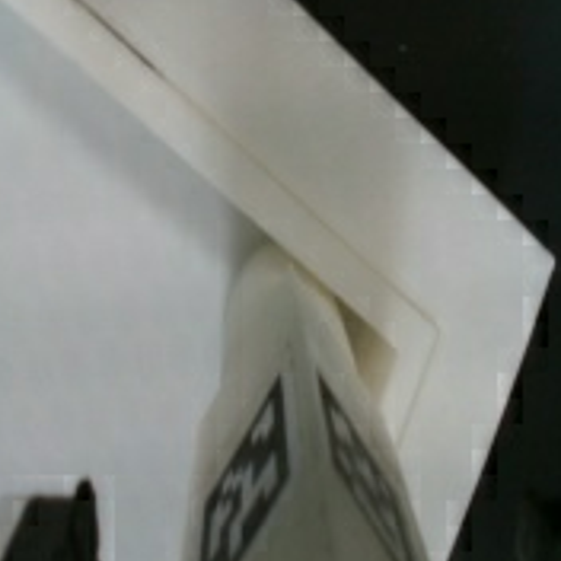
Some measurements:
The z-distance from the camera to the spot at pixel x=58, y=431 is 14.6 cm.
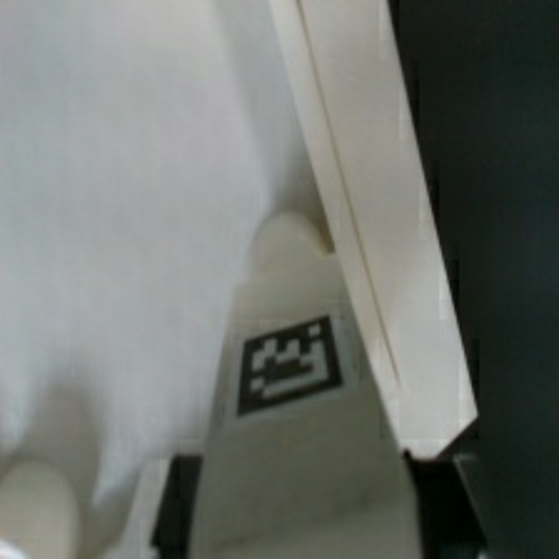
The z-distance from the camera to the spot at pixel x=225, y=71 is 13.4 cm.
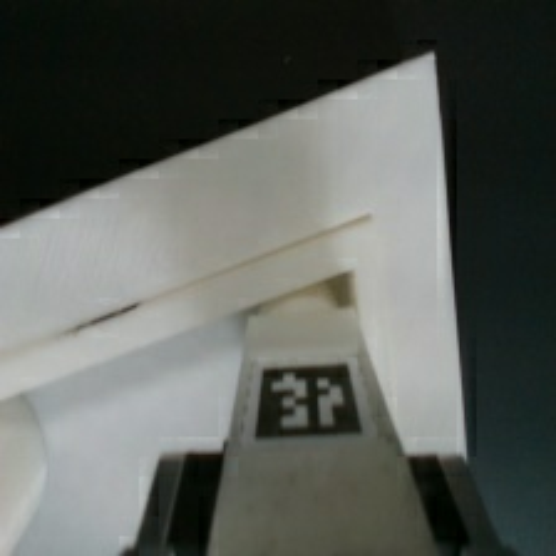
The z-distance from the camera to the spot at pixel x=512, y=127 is 13.7 cm.
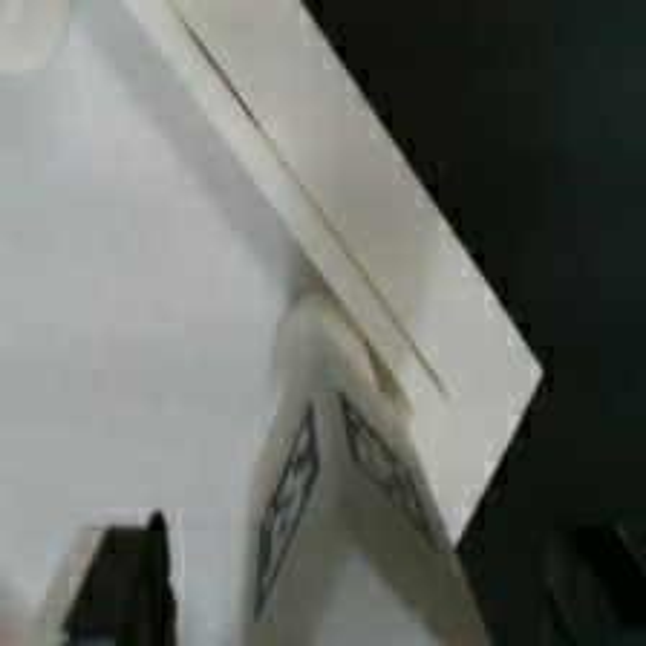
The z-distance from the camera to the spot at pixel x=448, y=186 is 15.3 cm.
